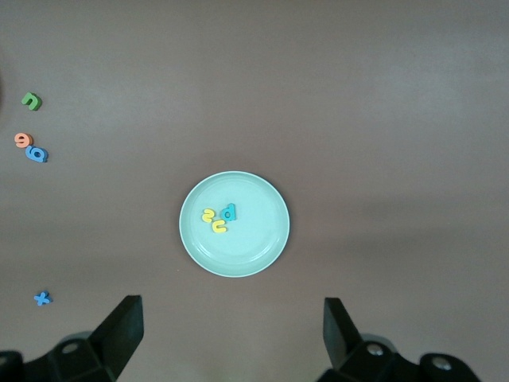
Laterally, the round mint-green plate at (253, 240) lies away from the gripper tips by 9 mm right.
In the pointing direction, the distance still to close between the jaws and the round mint-green plate is 411 mm.
